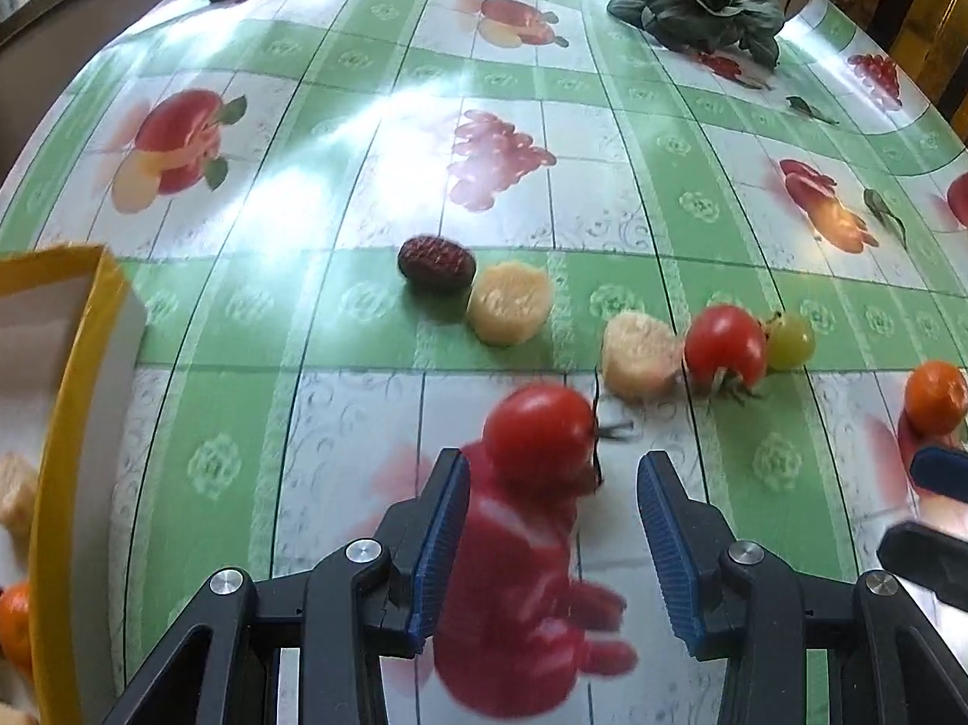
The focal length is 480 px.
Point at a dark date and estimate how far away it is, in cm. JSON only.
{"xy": [436, 263], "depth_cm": 16.7}
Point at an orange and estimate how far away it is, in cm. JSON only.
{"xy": [936, 396], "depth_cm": 16.0}
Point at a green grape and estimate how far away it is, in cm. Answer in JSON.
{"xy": [790, 340], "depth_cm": 16.9}
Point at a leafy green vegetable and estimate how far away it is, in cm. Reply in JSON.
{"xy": [704, 8], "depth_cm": 33.6}
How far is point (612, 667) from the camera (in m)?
0.116
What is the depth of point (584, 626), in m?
0.122
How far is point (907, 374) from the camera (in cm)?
19.5
